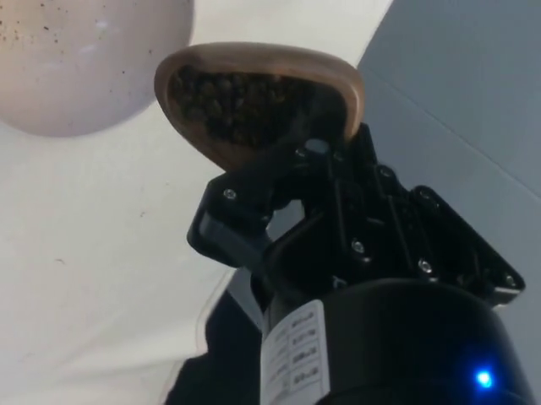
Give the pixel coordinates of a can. Can not visible
